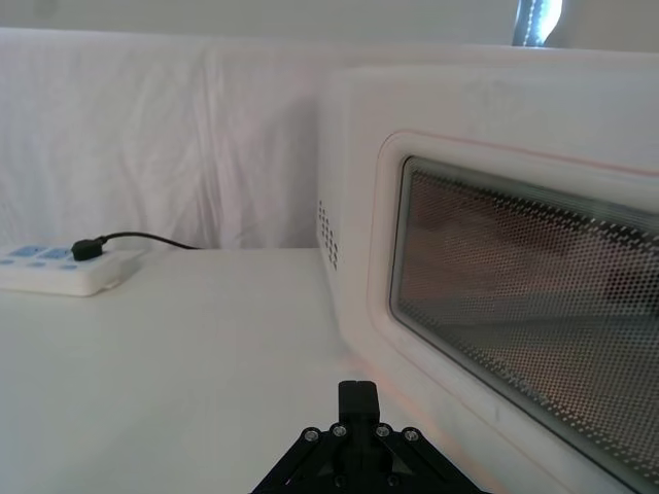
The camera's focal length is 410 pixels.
Operator: Please report the distance between the lens and the desk at (x=165, y=361). Answer in cm. Leave out the unit.
Robot: 37.1
Operator: How far away does the power strip at (x=64, y=270) sit from the point where this was shot, in cm? Leave out the unit.
Robot: 47.3
Operator: So how far away from us is the spot at pixel (x=477, y=72) in this picture, in cm? Leave out the unit.
Robot: 21.6
